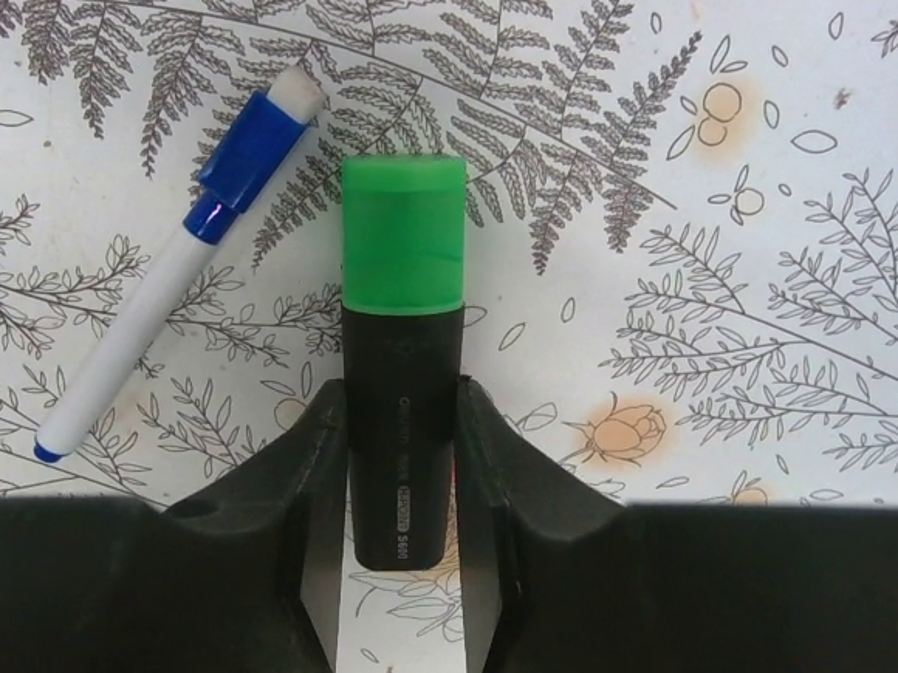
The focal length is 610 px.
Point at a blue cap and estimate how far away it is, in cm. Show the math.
Location: (263, 132)
Endpoints: (193, 233), (280, 110)
Apparent size = √((280 - 193)² + (233 - 110)²) = 151 px
Physical size ≈ 3.2 cm
Depth = focal length × physical size / apparent size = 610 × 3.2 / 151 = 12.9 cm
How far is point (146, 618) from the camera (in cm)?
3.9
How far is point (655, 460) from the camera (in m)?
0.16
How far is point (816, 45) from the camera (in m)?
0.13
